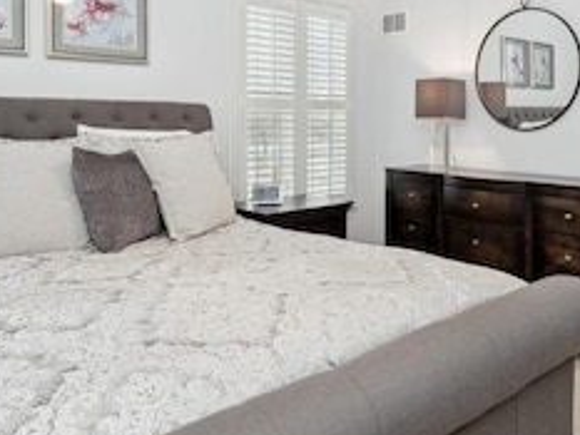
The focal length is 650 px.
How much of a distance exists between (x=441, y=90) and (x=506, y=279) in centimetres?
215

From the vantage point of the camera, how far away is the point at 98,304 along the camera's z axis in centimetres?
178

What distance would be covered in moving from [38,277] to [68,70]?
1.53 m

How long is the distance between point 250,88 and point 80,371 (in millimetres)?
2850

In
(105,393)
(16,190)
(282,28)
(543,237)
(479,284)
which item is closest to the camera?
(105,393)

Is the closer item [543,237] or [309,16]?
[543,237]

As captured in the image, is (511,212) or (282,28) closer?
(511,212)

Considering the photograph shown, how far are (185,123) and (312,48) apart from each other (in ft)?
3.81

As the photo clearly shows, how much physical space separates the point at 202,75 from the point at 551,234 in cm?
212

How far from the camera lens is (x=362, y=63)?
4583 millimetres

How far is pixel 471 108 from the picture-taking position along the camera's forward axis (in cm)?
405

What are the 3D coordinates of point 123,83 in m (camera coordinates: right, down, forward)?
(-0.86, -0.73, 3.48)

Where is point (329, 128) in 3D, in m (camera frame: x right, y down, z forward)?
(0.30, -0.64, 4.43)

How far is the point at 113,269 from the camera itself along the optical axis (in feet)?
7.20

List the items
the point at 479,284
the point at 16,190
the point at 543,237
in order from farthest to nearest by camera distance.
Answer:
1. the point at 543,237
2. the point at 16,190
3. the point at 479,284

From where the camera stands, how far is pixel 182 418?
47.2 inches

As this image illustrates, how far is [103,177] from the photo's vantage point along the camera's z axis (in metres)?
2.57

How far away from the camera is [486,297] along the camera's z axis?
1839 mm

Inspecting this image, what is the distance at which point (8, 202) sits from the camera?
2.42m

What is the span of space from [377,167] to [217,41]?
1.59 meters

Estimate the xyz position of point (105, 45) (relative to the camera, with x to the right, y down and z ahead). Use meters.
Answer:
(-0.93, -0.91, 3.38)

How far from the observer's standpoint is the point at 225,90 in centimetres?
387

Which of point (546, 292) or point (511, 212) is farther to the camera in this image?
point (511, 212)
